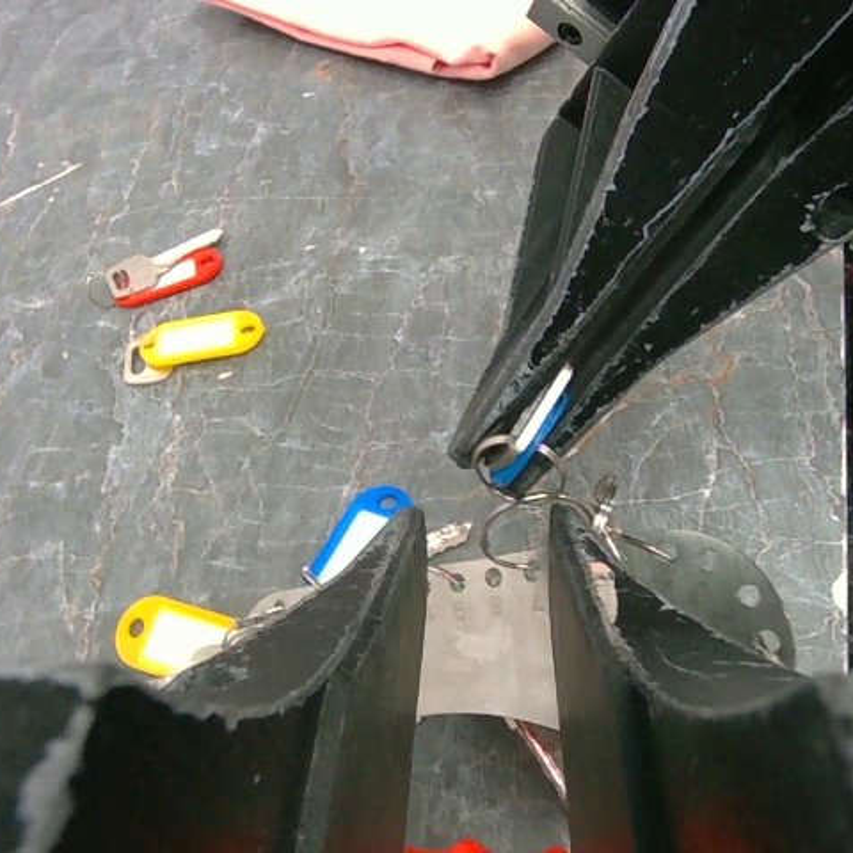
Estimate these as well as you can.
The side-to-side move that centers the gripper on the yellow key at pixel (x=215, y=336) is 10.7 centimeters to the left.
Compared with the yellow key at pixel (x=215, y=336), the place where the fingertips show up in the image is lower.
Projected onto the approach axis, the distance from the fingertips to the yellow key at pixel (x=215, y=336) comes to 13.8 centimeters.
